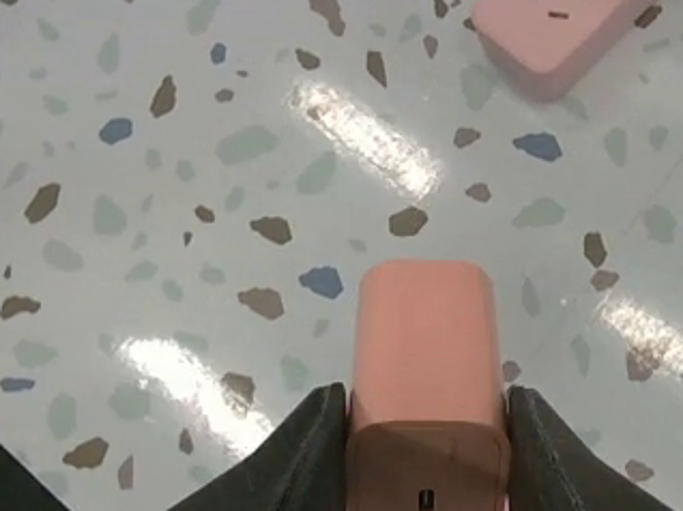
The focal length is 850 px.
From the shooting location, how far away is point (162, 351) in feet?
1.18

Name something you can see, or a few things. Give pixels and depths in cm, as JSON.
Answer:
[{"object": "small pink-orange block", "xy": [424, 348], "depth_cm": 14.3}]

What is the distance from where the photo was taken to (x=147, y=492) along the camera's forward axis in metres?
0.35

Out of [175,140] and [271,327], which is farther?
[175,140]

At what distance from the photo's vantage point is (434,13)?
363mm

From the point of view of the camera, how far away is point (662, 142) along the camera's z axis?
0.32 m

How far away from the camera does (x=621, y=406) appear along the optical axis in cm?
30.3

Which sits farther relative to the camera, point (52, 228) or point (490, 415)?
point (52, 228)

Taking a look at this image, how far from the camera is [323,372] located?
338 mm

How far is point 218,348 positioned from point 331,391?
0.22 metres

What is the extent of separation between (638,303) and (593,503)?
0.24 metres

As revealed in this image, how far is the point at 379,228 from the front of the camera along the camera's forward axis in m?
0.35

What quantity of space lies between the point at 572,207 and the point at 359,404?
0.21 meters

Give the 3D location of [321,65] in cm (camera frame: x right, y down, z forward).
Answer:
(-0.8, -8.1, 37.2)

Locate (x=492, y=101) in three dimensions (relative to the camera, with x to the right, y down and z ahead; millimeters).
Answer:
(62, -63, 346)

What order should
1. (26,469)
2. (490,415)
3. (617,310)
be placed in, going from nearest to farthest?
(490,415), (617,310), (26,469)

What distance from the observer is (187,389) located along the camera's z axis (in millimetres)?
352

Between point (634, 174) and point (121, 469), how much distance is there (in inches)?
9.36
